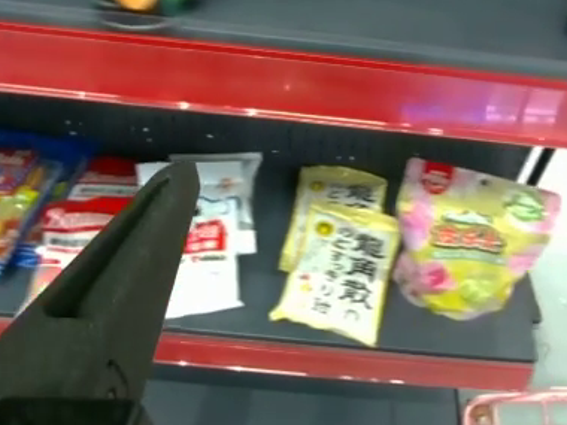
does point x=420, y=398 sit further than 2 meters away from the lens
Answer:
no
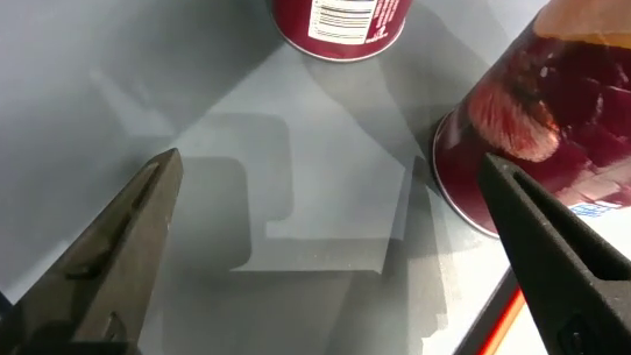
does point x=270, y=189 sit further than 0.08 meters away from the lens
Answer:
yes
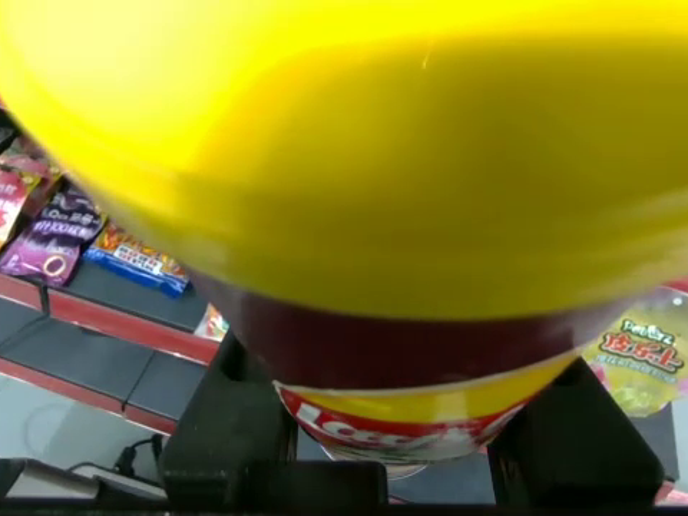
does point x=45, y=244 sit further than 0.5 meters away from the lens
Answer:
yes
